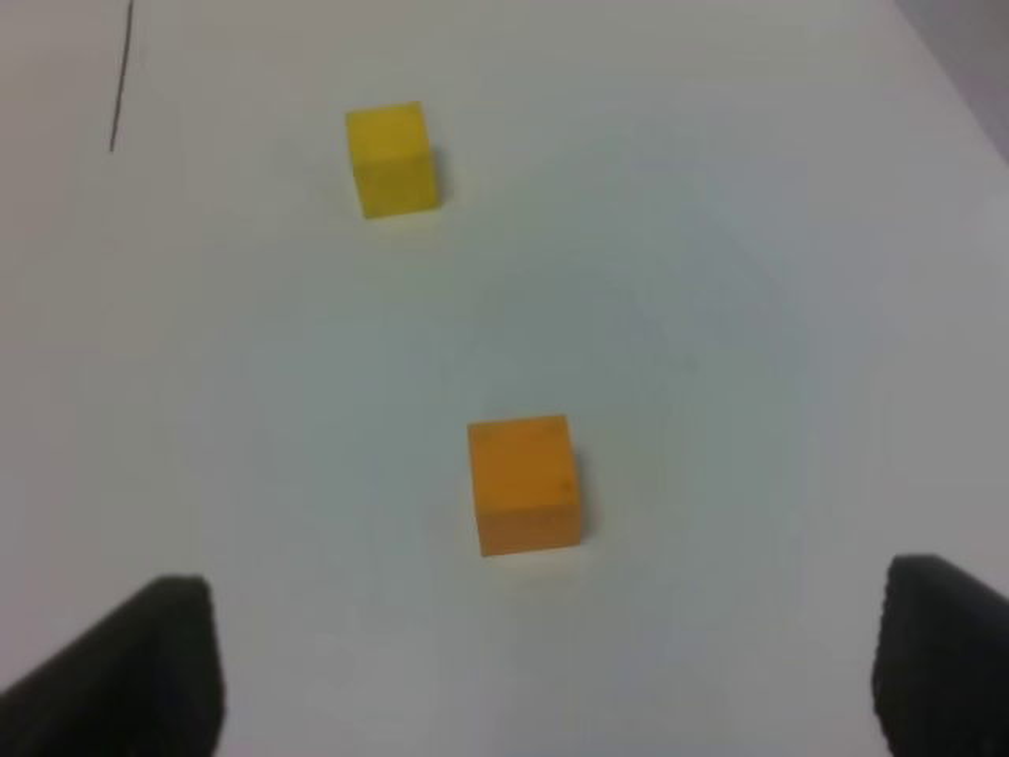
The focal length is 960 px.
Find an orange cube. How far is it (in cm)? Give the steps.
Position in the image: (525, 483)
Edges: (518, 419), (533, 551)
Size in pixels = √((533 - 518)² + (551 - 419)²) = 133 px
Physical size ≈ 5.2 cm
Depth = focal length · physical size / size in pixels = 960 · 5.2 / 133 = 37.5 cm
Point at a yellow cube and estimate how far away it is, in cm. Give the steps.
Position in the image: (391, 158)
Edges: (384, 107), (401, 213)
Size in pixels = √((401 - 384)² + (213 - 107)²) = 107 px
Physical size ≈ 5.3 cm
Depth = focal length · physical size / size in pixels = 960 · 5.3 / 107 = 47.6 cm
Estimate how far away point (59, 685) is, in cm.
9.1
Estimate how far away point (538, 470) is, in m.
0.361
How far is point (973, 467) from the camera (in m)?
0.404
